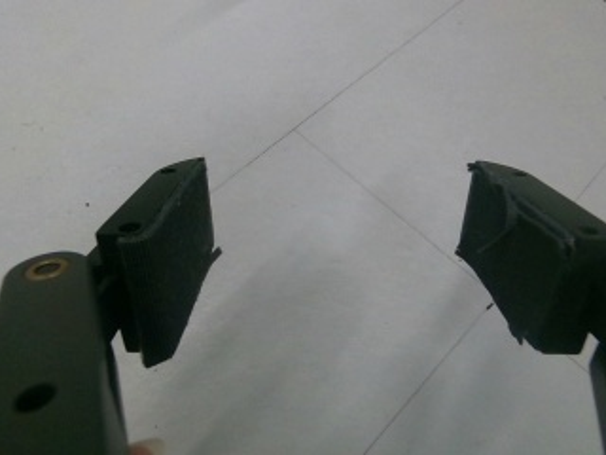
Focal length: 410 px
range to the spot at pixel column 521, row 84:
163 millimetres.
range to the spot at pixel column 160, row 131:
158 millimetres.
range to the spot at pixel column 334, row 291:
129 millimetres.
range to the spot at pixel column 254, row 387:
117 millimetres.
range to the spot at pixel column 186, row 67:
173 millimetres.
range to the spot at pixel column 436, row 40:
174 millimetres.
